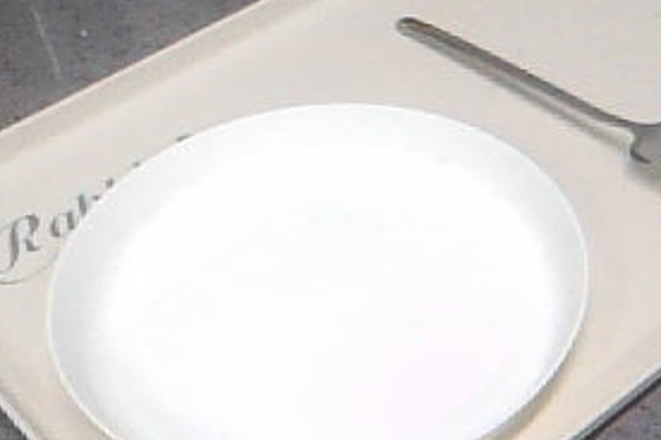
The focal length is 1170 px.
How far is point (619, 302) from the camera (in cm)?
41.0
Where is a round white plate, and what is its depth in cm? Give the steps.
Pixel: (319, 297)
Endpoints: (51, 302), (583, 302)
Size in pixels = 583 - 51 = 532 px
True size ≈ 18.0 cm
Distance from the camera = focal length * true size / size in pixels = 1170 * 18.0 / 532 = 39.6 cm
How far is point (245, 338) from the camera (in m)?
0.40
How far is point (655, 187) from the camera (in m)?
0.45
